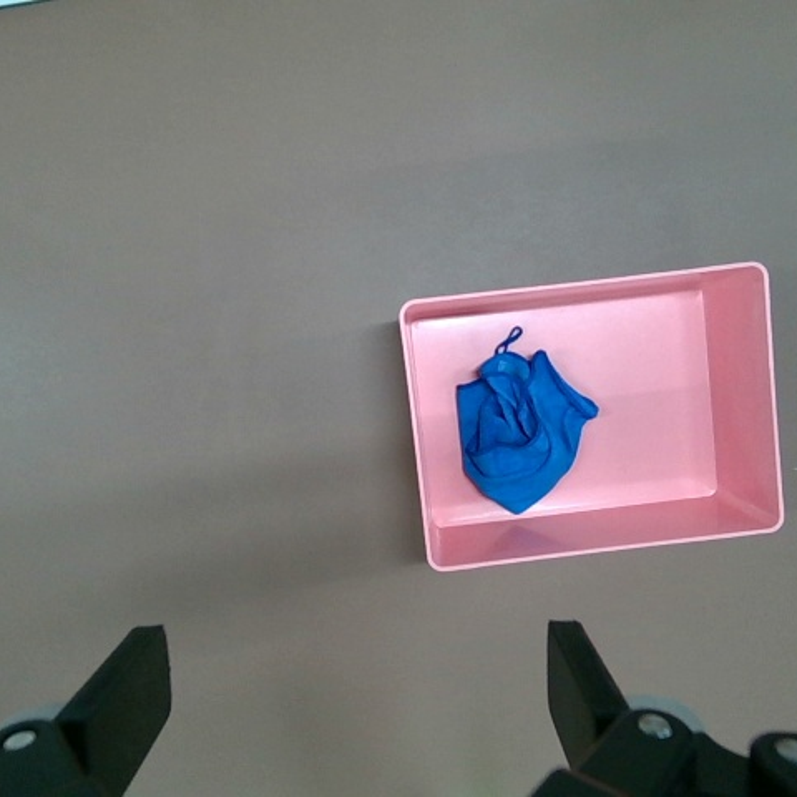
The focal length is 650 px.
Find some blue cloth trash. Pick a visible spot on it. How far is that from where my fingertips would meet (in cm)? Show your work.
Where the fingertips would meet: at (358, 635), depth ≈ 16.4 cm
Blue cloth trash: at (523, 419), depth ≈ 62.2 cm
Forward = object depth - fingertip depth = 62.2 - 16.4 = 45.8 cm
Right of the fingertips ≈ 13.0 cm
Down from the fingertips ≈ -4.2 cm
Straight-line distance = sqrt(forward^2 + right^2 + down^2) = sqrt(45.8^2 + 13.0^2 + (-4.2)^2) = 47.8 cm
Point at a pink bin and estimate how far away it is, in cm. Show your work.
Location: (668, 349)
Edges: (414, 436), (774, 397)
Size in the image = sqrt((774 - 414)^2 + (436 - 397)^2) = 362 px
Real size ≈ 33.0 cm
Depth = focal length * real size / size in the image = 650 * 33.0 / 362 = 59.3 cm
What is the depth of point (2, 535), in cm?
66.4
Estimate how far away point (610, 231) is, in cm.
63.6
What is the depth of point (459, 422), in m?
0.651
